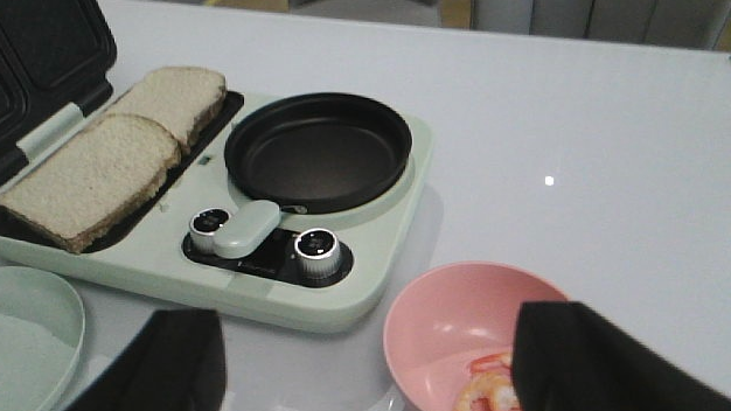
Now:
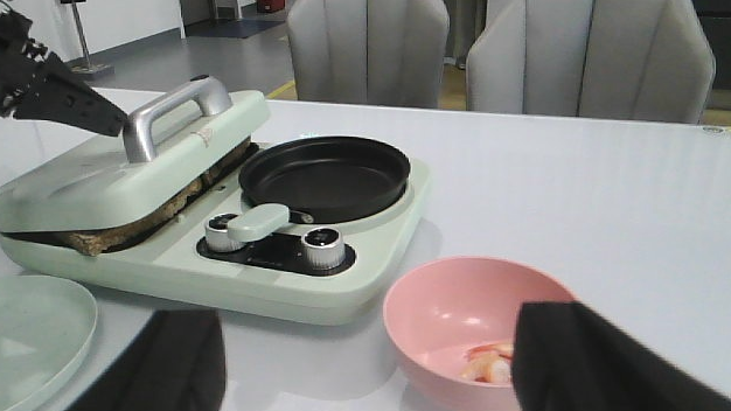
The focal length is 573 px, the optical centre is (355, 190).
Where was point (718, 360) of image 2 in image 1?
[723, 366]
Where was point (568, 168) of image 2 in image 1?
[579, 113]
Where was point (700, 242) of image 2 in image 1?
[714, 214]
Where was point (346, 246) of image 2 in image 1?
[342, 247]
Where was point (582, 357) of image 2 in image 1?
on the gripper
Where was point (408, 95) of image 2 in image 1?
out of view
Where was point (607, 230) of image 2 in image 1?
[618, 198]
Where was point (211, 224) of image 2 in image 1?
[197, 225]
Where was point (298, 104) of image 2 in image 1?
[287, 21]
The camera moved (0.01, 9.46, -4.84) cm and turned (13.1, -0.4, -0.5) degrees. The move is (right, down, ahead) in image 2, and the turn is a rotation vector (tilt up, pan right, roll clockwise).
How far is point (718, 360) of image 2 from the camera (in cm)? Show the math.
Same point in image 1: (723, 366)
Lens distortion: small
With the camera's turn undone = (723, 366) rotated by (-13.1, 0.4, 0.5) degrees = (766, 528)
Disparity in y = 528 - 360 = 168 px
Pixels from centre = 528 - 190 = 338 px
Depth = (focal length * move down - pixels from centre * move ahead) / disparity = (573 * 9.46 - 338 * (-4.84)) / 168 = (5420.58 - (-1635.92)) / 168 = 7056.5 / 168 = 42.0 cm
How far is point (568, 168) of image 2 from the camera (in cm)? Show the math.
Same point in image 1: (579, 113)
Lens distortion: small
With the camera's turn undone = (579, 113) rotated by (-13.1, 0.4, 0.5) degrees = (583, 247)
Disparity in y = 247 - 168 = 79 px
Pixels from centre = 247 - 190 = 57 px
Depth = (focal length * move down - pixels from centre * move ahead) / disparity = (573 * 9.46 - 57 * (-4.84)) / 79 = (5420.58 - (-275.88)) / 79 = 5696.46 / 79 = 72.1 cm
